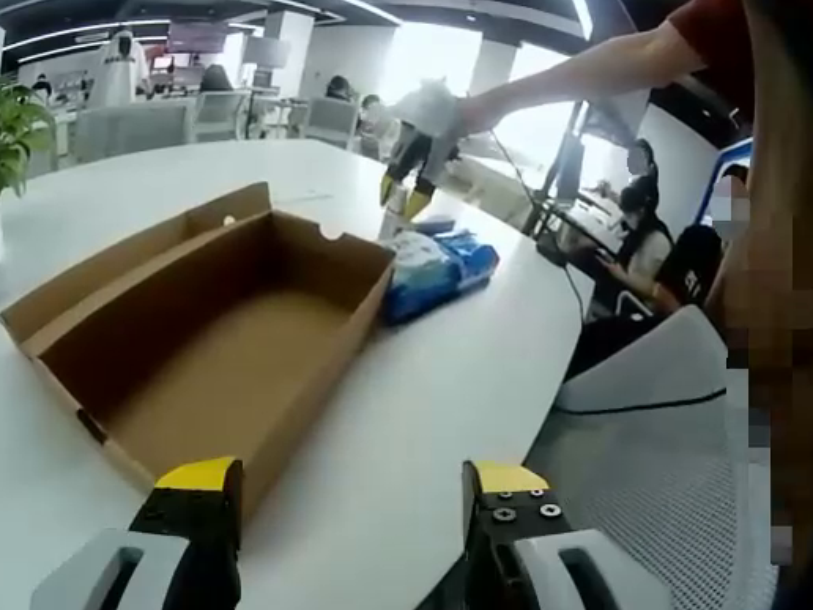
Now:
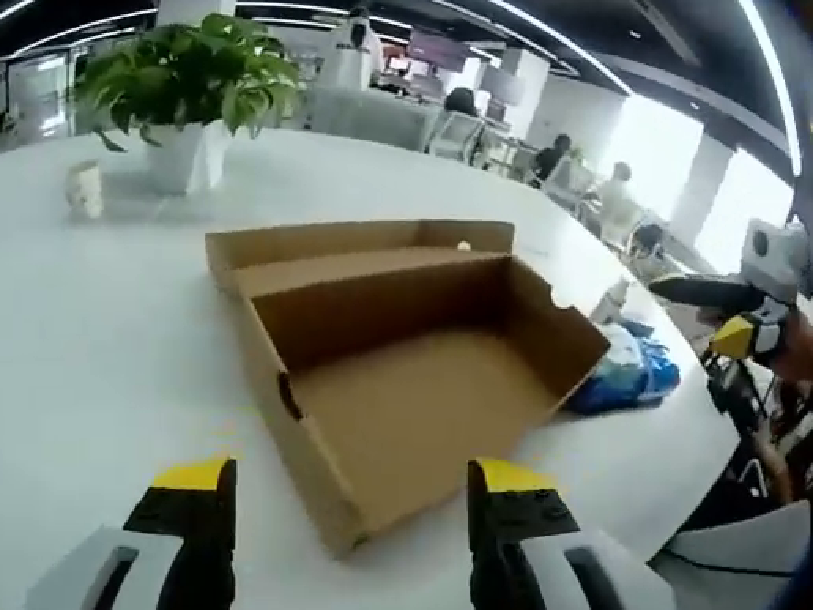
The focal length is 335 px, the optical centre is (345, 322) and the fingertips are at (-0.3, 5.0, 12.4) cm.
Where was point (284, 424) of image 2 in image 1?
[108, 456]
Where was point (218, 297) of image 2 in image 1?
[31, 365]
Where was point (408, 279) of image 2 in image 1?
[174, 274]
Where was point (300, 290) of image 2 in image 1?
[77, 328]
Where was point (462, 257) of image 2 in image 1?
[223, 231]
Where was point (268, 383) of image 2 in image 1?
[82, 424]
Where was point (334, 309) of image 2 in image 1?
[117, 331]
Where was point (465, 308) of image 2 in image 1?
[245, 276]
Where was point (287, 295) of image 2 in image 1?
[68, 338]
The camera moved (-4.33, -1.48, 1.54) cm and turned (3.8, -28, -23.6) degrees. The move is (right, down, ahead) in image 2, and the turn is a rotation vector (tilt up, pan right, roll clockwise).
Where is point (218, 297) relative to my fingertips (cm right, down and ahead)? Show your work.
In image 1: (31, 365)
Lens distortion: too large to triangulate
Estimated depth ≈ 32.4 cm
Right of the camera ≈ -13.0 cm
Down from the camera ≈ -2.6 cm
Offset = (right, down, depth) - fingertips = (-13.0, -2.6, 32.4) - (-0.3, 5.0, 12.4) = (-12.7, -7.6, 20.0) cm
Would the fingertips close on that exact spot? no
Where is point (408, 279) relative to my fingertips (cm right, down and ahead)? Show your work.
In image 1: (174, 274)
Lens distortion: too large to triangulate
Estimated depth ≈ 27.4 cm
Right of the camera = (x - centre x) * depth / focal length = (408 - 345) * 27.4 / 335 = 5.2 cm
Down from the camera = (y - centre y) * depth / focal length = (279 - 322) * 27.4 / 335 = -3.5 cm
Offset = (right, down, depth) - fingertips = (5.2, -3.5, 27.4) - (-0.3, 5.0, 12.4) = (5.5, -8.5, 15.0) cm
Would the fingertips close on that exact spot? no
